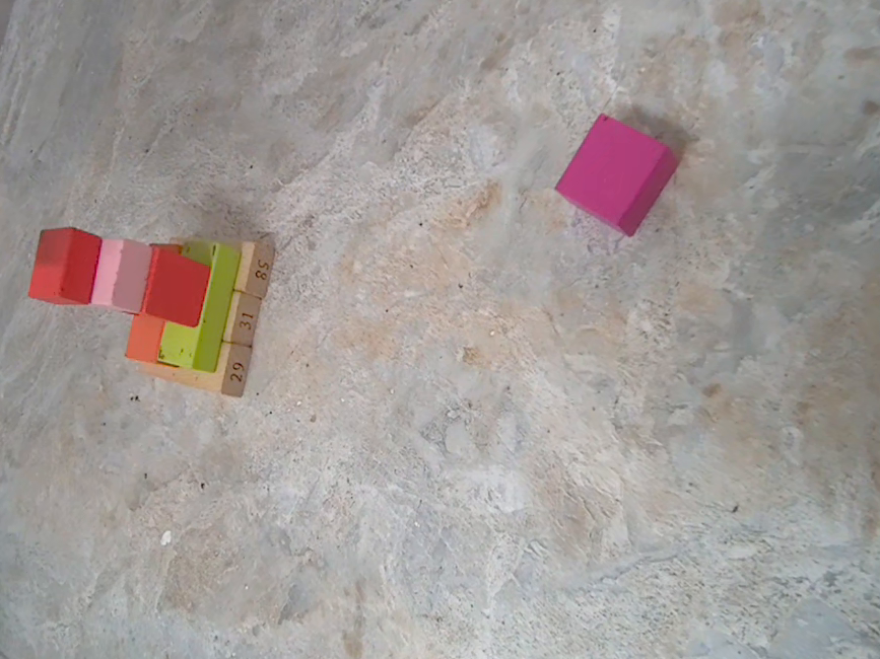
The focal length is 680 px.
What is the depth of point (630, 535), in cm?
22.7
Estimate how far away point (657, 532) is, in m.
0.22
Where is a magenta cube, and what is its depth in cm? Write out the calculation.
Position in the image: (611, 184)
Opposite edges: (578, 150), (657, 196)
Apparent size = sqrt((657 - 578)^2 + (196 - 150)^2) = 91 px
Real size: about 3.2 cm
Distance = focal length * real size / apparent size = 680 * 3.2 / 91 = 23.9 cm
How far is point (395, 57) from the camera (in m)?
0.33
